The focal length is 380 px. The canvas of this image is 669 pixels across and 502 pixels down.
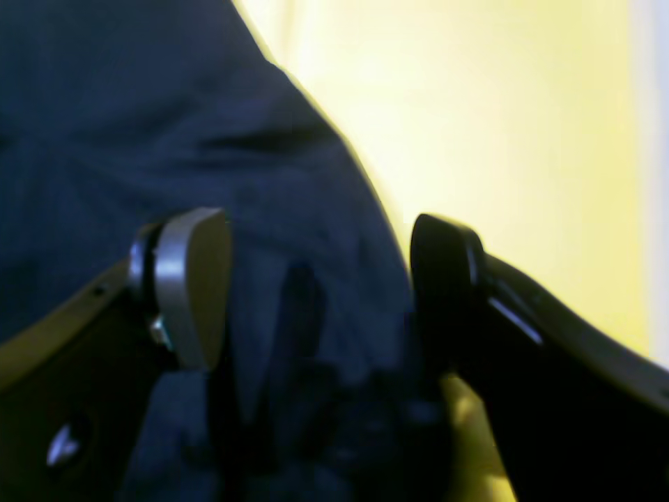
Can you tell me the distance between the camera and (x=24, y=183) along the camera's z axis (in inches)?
7.51

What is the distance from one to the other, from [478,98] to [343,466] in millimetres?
201

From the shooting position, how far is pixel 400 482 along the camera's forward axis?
17.6 cm

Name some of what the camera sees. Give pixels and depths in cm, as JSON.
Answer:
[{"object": "shirt", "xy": [42, 140], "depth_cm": 19.4}]

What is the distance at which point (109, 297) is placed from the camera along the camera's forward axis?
73 mm

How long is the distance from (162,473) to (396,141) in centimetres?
19.6

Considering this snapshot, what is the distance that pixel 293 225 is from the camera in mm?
194

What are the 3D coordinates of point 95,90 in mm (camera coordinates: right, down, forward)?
(-129, -87, 199)

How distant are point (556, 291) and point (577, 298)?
11mm

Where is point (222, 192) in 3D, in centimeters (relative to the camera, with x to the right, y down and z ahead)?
(-5.9, -3.1, 19.9)

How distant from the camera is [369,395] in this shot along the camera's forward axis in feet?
0.586

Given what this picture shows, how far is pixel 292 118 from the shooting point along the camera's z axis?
0.659 feet

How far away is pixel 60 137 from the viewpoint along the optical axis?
0.195 metres

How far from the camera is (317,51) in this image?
21.0 centimetres
